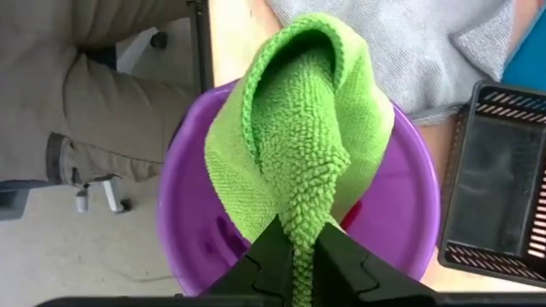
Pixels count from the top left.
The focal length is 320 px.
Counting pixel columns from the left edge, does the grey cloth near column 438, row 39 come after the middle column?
yes
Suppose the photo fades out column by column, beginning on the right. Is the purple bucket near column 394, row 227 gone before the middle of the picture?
yes
